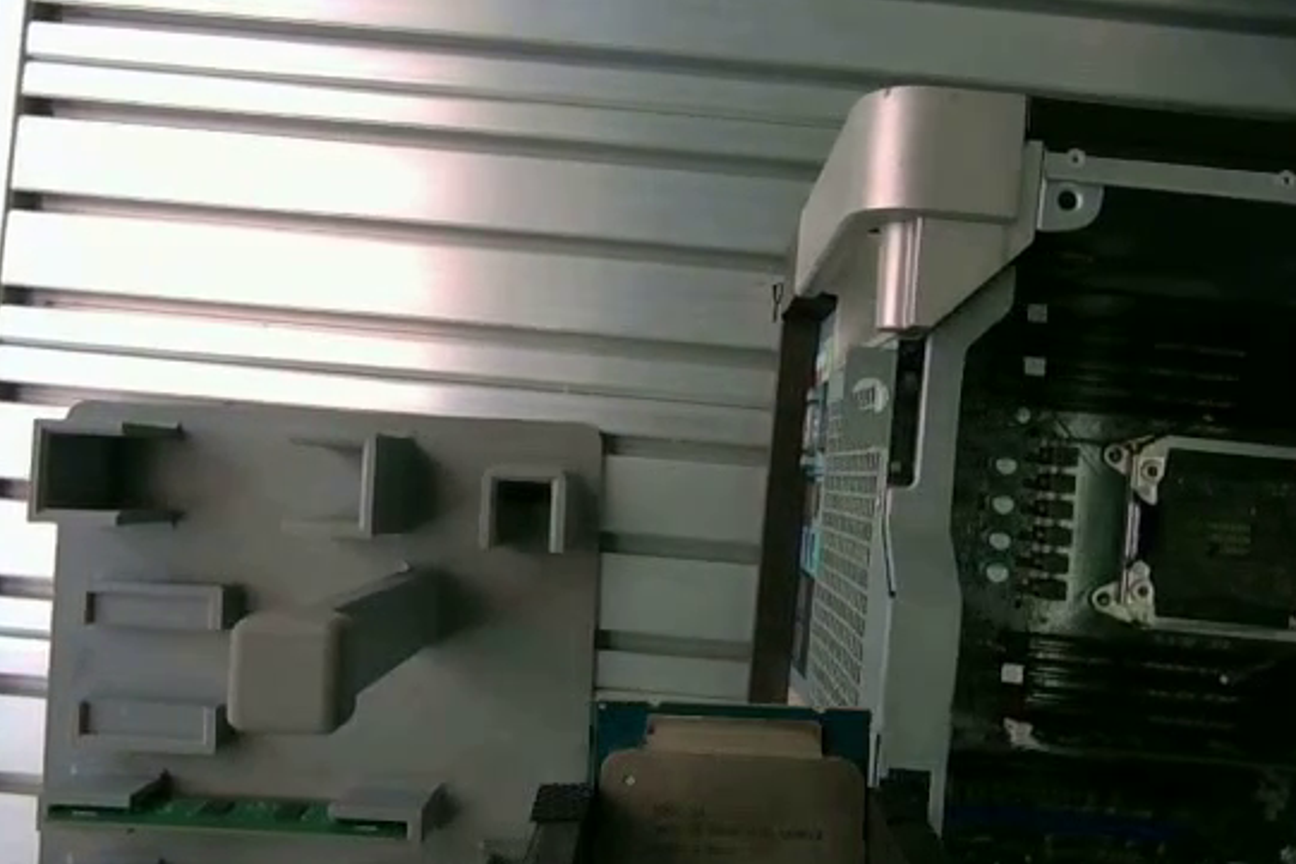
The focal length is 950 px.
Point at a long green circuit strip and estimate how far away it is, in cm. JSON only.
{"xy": [295, 819], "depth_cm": 35.9}
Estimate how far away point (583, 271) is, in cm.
39.1
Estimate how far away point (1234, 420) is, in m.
0.366
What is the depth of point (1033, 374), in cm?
35.2
